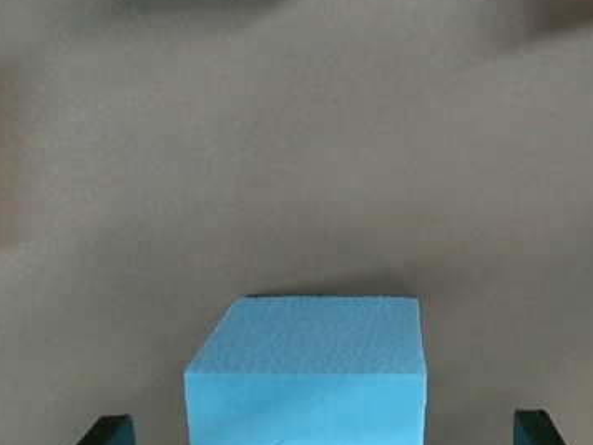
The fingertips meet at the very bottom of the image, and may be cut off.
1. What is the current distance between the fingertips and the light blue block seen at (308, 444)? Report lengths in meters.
0.011 m, roughly.
